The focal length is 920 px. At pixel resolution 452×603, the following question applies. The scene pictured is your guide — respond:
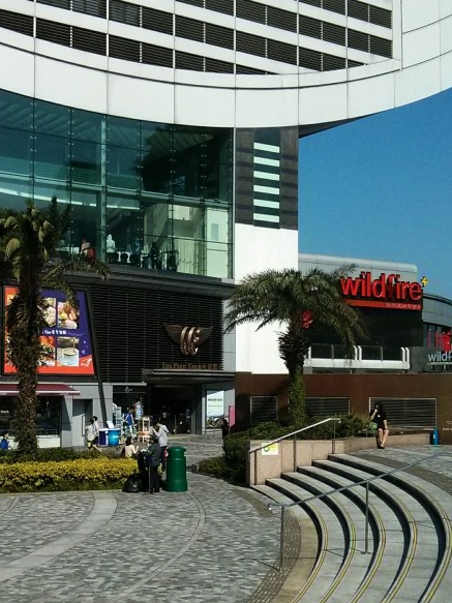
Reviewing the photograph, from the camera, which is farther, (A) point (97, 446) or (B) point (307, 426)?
(A) point (97, 446)

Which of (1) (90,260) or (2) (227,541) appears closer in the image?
(2) (227,541)

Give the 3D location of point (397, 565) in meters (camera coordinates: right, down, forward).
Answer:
(2.66, 4.08, 14.22)

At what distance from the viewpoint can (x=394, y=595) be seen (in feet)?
39.7

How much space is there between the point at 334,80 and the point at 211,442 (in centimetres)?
2570

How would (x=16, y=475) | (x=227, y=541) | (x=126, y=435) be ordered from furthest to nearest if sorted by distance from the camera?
1. (x=126, y=435)
2. (x=16, y=475)
3. (x=227, y=541)

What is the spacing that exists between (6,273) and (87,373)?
18881 mm

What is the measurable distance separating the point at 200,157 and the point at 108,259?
32.5 ft

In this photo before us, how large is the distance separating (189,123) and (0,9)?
1255 cm

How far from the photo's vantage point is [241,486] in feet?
93.6

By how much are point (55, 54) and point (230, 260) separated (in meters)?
15.5

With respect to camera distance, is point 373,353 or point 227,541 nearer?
point 227,541

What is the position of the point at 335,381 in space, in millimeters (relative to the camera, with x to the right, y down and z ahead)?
(4156, 3038, 35146)

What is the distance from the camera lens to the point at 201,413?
5520 cm

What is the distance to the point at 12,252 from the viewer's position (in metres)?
28.1

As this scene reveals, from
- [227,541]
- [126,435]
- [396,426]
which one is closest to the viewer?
[227,541]

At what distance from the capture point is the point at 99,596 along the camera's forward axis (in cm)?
1388

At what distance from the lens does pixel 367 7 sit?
62182 millimetres

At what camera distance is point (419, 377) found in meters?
32.9

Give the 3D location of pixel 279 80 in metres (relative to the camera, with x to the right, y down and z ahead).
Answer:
(3.27, -13.58, 57.67)

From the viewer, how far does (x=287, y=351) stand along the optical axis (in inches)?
1309

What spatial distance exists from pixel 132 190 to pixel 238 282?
8241 mm

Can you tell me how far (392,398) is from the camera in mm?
33437
